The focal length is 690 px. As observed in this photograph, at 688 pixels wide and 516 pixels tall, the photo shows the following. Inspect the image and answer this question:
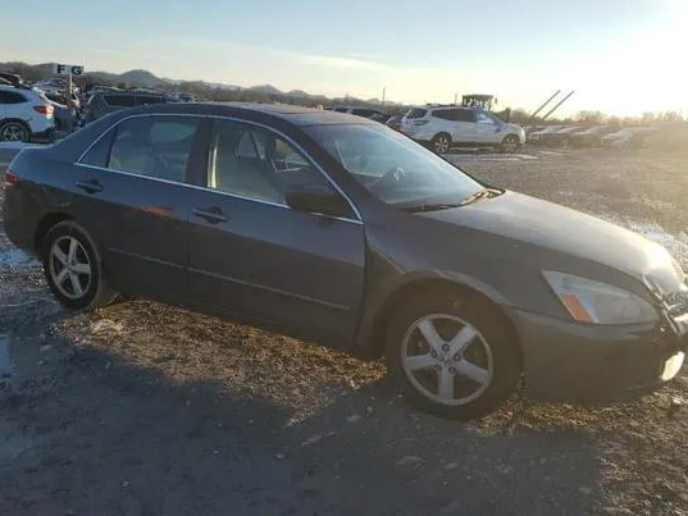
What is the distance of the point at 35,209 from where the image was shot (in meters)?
5.11

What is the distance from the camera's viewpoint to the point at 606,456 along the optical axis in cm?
342

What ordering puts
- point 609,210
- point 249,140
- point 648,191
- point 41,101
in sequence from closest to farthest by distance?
point 249,140 → point 609,210 → point 648,191 → point 41,101

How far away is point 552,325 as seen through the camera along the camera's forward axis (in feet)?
11.0

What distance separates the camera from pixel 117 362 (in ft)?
13.9

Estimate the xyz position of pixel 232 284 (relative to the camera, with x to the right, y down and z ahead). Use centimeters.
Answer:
(-68, 16, 418)

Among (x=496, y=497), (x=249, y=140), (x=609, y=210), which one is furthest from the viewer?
(x=609, y=210)

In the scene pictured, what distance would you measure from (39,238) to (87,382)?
5.60ft

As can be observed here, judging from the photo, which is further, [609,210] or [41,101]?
[41,101]

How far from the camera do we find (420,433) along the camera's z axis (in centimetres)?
356

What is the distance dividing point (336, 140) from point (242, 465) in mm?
2087

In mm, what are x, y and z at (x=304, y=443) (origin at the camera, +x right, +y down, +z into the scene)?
(-197, 921, 3398)

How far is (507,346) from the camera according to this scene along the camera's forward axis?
349 cm

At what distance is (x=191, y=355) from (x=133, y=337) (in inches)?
20.6

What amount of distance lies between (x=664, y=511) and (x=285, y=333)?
216cm

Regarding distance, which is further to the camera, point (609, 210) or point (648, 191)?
point (648, 191)

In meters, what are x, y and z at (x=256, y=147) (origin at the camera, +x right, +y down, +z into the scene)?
(-0.55, -0.69, 4.33)

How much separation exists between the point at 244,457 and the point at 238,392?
2.38 ft

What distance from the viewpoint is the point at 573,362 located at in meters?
3.35

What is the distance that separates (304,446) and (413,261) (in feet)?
3.58

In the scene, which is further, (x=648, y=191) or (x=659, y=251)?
(x=648, y=191)

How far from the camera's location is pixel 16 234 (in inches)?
208

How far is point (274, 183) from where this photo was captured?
4135mm
